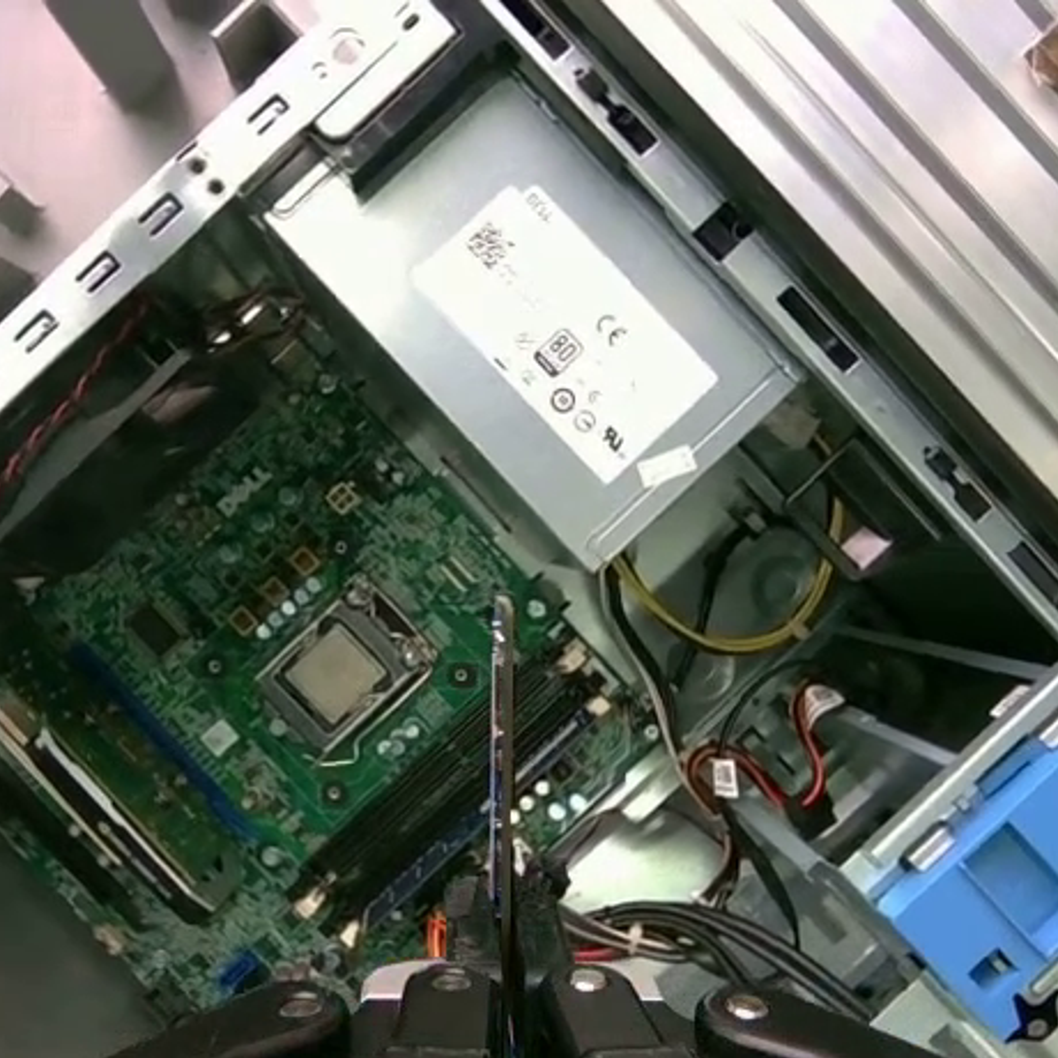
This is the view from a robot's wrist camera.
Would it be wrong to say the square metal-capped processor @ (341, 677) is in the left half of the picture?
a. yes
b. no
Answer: b. no
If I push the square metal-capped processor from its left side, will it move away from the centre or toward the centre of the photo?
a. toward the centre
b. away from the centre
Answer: a. toward the centre
